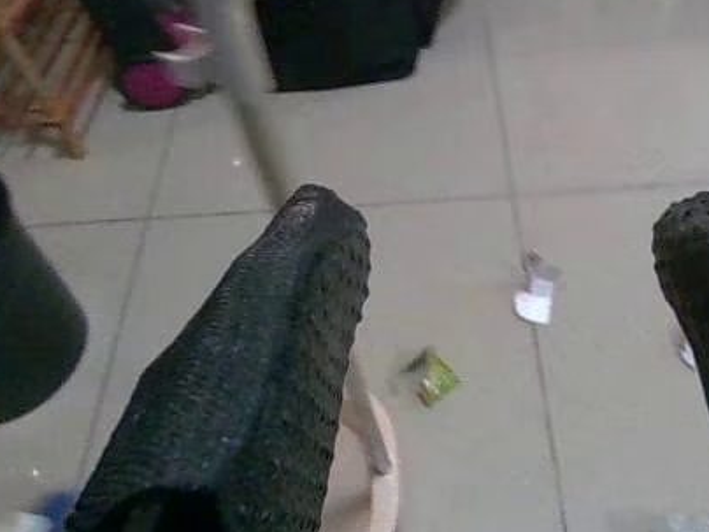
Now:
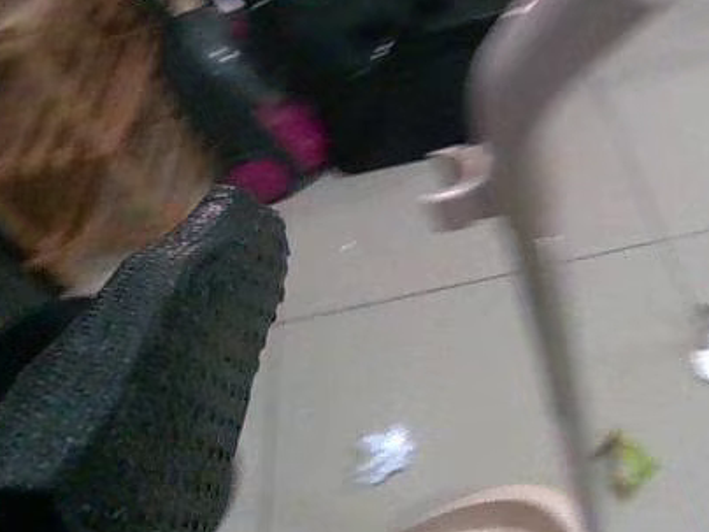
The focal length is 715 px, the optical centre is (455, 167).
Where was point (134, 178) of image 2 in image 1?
[24, 61]
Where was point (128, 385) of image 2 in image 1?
on the gripper
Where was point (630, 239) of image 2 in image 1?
[487, 191]
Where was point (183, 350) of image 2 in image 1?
on the gripper
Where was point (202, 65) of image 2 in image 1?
out of view
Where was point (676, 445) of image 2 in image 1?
[482, 370]
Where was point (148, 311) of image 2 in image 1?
on the gripper
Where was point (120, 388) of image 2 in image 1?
on the gripper
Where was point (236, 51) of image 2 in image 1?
out of view
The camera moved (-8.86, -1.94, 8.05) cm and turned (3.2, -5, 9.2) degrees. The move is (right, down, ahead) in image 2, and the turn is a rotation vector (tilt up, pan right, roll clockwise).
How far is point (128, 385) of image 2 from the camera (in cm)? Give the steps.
Same point in image 1: it moves with the camera, so can't triangulate
Depth by eye ≈ 6.2 cm
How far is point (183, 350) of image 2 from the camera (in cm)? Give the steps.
Same point in image 1: it moves with the camera, so can't triangulate
Depth by eye ≈ 7.0 cm
